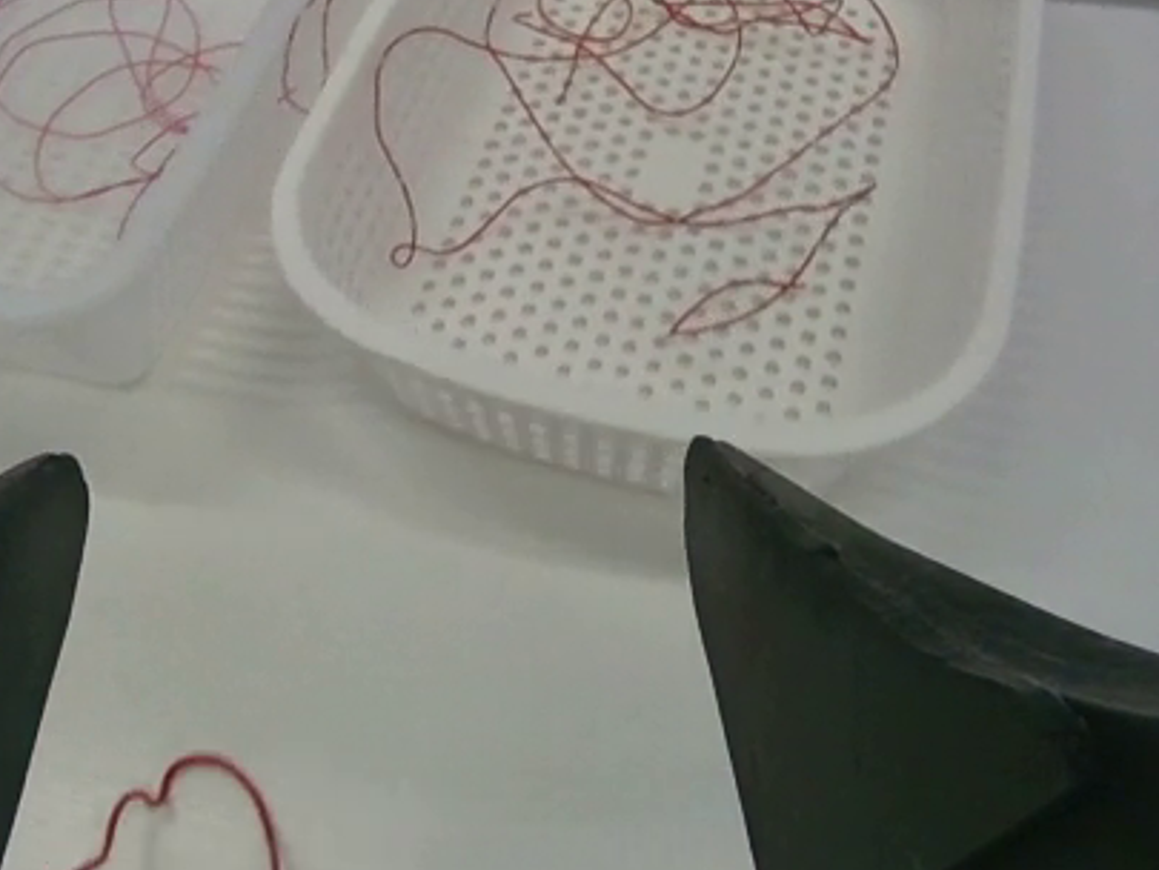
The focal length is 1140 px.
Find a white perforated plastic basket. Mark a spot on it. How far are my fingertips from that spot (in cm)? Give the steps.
Where the fingertips would meet: at (381, 475), depth: about 14.9 cm
White perforated plastic basket: at (533, 341), depth: about 44.3 cm
Ahead = object depth - fingertip depth = 44.3 - 14.9 = 29.4 cm
Right of the fingertips: about 4.9 cm
Down from the fingertips: about -1.4 cm
Distance = sqrt(ahead^2 + right^2 + down^2) = sqrt(29.4^2 + 4.9^2 + (-1.4)^2) = 29.8 cm
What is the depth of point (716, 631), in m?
0.132
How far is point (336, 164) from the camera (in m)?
0.415
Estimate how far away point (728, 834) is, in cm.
33.7
